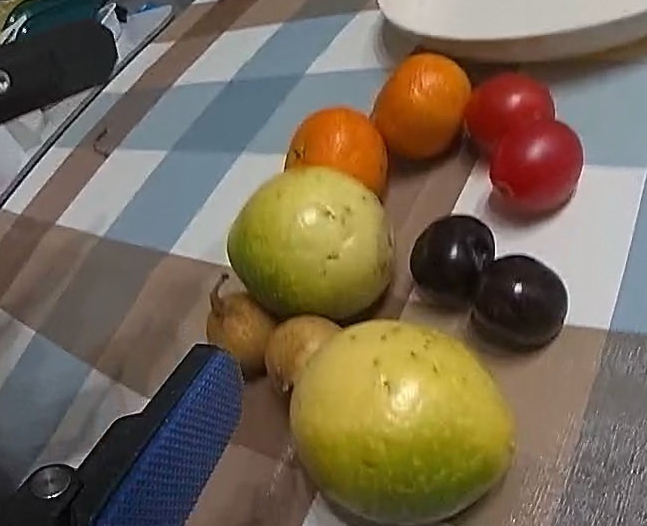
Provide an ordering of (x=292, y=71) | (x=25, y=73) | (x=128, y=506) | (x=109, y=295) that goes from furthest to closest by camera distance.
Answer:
(x=292, y=71), (x=109, y=295), (x=25, y=73), (x=128, y=506)

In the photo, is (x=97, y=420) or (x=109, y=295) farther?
(x=109, y=295)

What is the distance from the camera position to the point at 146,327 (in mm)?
255

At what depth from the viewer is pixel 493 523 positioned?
0.462 feet

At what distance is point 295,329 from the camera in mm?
176

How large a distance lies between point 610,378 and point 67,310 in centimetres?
25.2

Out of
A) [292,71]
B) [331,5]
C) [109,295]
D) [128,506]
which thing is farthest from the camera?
[331,5]

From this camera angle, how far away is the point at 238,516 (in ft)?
0.58

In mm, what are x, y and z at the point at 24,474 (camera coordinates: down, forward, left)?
(92, 235, 135)

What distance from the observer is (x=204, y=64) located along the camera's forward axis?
0.42 meters

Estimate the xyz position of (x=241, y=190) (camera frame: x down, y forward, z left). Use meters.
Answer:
(-0.033, 0.286, 0.039)

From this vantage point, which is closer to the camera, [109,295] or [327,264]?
[327,264]

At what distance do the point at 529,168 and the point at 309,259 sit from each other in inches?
2.84

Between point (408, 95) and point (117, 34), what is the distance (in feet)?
2.84

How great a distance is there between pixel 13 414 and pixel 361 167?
0.20 m

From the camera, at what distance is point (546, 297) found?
0.15 meters

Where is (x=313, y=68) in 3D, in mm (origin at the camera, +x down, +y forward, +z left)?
(-108, 336, 8)

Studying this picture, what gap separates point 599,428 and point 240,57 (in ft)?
1.10

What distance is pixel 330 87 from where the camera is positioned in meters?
0.31

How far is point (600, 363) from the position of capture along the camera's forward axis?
152mm

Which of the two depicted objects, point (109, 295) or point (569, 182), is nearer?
point (569, 182)

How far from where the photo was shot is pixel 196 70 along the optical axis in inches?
16.45

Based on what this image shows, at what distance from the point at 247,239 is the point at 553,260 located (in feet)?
0.31
